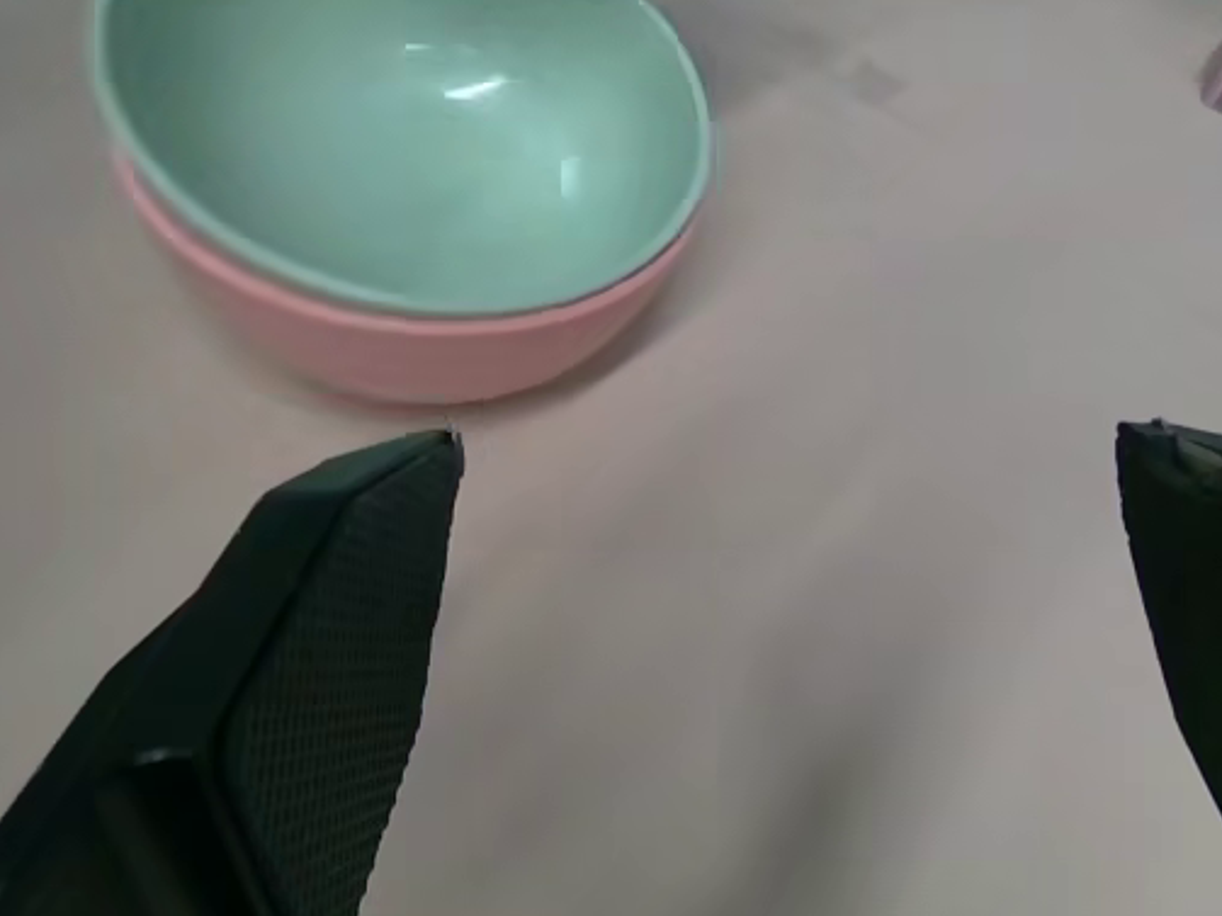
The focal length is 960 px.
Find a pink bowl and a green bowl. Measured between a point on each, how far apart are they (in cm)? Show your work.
Pink bowl: pixel (372, 355), depth ≈ 20.6 cm
Green bowl: pixel (394, 93), depth ≈ 27.8 cm
Difference in the image plane ≈ 7.9 cm
Depth difference = 27.8 - 20.6 = 7.2 cm
Total distance = sqrt(difference in the image plane^2 + depth difference^2) = sqrt(7.9^2 + 7.2^2) = 10.7 cm
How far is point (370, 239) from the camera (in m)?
0.263
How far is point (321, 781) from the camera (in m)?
0.067
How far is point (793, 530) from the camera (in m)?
0.251
